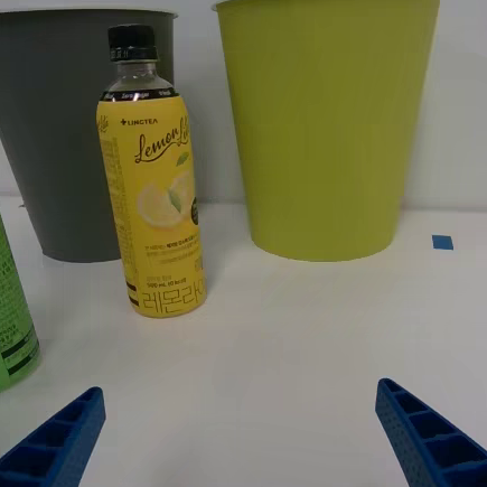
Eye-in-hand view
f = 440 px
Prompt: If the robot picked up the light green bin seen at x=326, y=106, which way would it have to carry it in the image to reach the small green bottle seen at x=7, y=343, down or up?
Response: down

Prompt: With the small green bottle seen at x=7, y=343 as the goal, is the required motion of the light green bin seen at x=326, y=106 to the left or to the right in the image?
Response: left

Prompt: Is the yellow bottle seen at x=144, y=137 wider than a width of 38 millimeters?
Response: yes

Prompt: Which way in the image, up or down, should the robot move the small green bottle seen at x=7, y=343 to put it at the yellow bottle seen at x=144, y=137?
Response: up

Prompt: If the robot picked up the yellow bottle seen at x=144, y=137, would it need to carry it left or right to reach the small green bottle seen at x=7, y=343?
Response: left

